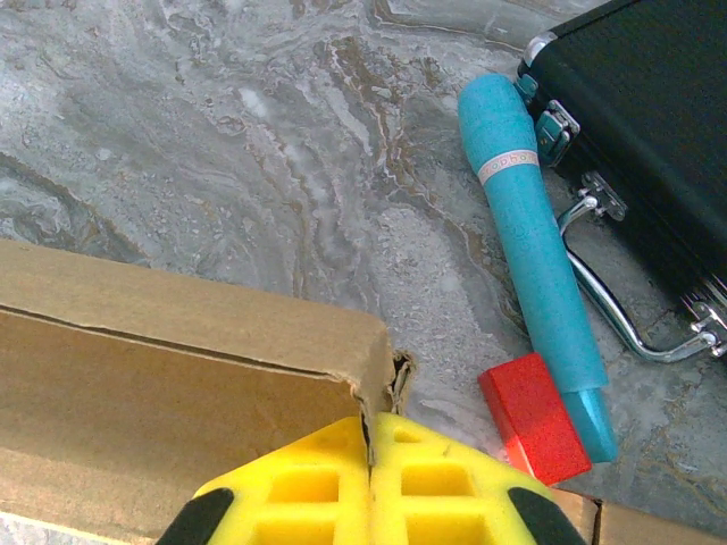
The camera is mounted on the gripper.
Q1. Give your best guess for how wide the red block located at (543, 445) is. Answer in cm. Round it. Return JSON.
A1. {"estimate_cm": 4}

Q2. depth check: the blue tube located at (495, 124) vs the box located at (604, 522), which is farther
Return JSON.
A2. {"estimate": "blue tube"}

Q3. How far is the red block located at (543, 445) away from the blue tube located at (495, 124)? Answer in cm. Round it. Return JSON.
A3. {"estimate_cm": 18}

